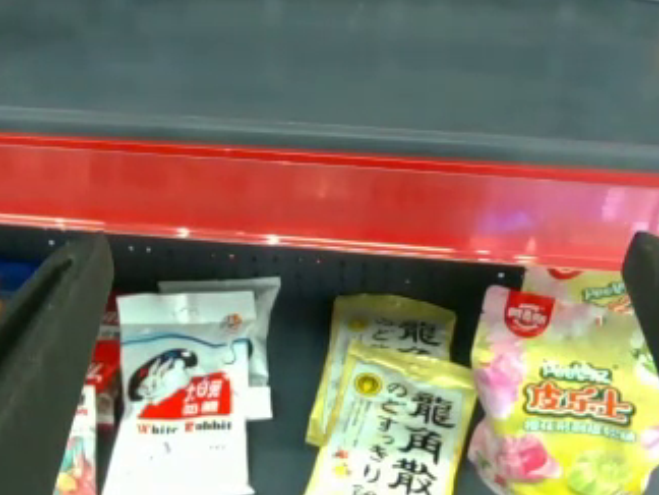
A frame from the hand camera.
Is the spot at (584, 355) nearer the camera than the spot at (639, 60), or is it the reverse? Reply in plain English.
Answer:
Should be the spot at (639, 60).
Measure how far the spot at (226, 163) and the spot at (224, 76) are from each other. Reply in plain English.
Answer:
Somewhere around 6.3 cm.
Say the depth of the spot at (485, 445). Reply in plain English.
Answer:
59.1 cm from the camera.
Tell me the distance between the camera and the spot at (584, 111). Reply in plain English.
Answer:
Its depth is about 28.0 cm.
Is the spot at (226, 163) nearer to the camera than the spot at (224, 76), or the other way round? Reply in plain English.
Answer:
Pretty sure it's the spot at (226, 163).
